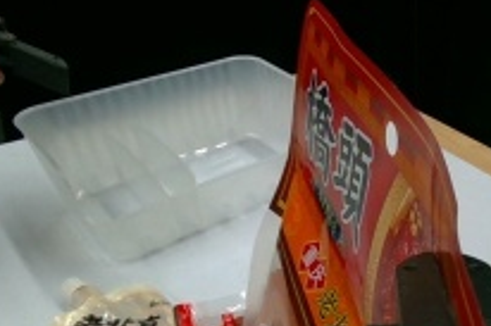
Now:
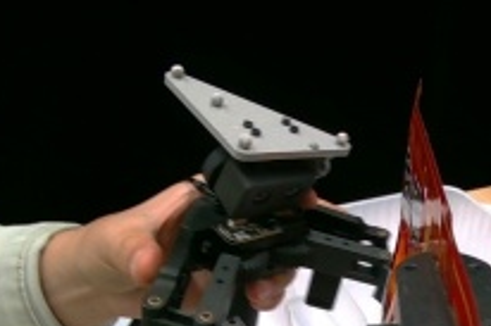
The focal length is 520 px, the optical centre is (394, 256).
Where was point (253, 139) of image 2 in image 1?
out of view
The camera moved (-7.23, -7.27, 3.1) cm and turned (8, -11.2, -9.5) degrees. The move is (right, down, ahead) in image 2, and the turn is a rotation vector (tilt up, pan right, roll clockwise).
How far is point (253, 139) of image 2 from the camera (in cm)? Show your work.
Same point in image 1: out of view, so can't triangulate
Depth by eye ≈ 23.0 cm
